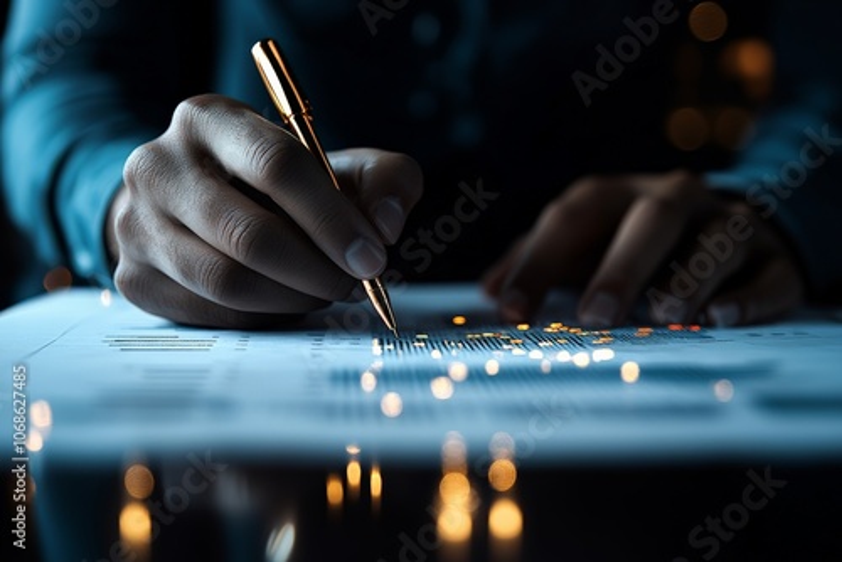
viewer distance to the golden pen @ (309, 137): 54 cm.
